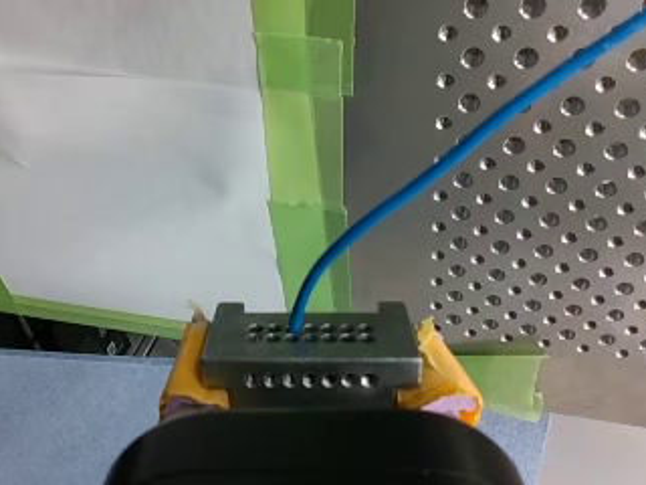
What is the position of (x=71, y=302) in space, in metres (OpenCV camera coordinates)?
(-0.194, 0.046, 0.462)

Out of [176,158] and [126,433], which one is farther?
[126,433]

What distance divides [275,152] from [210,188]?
0.169ft

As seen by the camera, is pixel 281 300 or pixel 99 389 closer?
pixel 281 300

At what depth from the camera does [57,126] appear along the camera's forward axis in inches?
13.70

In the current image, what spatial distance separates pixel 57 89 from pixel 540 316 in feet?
0.957

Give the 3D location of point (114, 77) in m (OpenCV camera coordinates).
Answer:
(-0.107, -0.084, 0.309)

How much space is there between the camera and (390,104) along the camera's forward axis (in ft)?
0.899

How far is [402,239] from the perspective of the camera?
0.327m

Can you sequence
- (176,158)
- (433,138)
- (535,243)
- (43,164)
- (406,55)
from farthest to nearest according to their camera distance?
(43,164) > (176,158) > (535,243) > (433,138) > (406,55)

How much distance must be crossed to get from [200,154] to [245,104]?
4.6 centimetres

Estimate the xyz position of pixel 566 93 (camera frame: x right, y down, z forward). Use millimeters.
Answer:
(98, -60, 253)

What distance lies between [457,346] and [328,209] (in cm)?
12.5

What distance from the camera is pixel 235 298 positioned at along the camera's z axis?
1.325ft

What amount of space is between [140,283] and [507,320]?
0.245 meters

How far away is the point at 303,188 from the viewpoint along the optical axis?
0.320m

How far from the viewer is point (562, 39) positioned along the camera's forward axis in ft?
0.781

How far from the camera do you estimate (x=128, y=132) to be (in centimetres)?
33.1

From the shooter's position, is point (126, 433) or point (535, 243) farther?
point (126, 433)

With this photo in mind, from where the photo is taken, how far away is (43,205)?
398 mm

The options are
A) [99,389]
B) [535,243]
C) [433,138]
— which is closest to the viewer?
[433,138]

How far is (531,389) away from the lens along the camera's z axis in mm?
374

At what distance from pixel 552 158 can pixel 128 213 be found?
245 millimetres
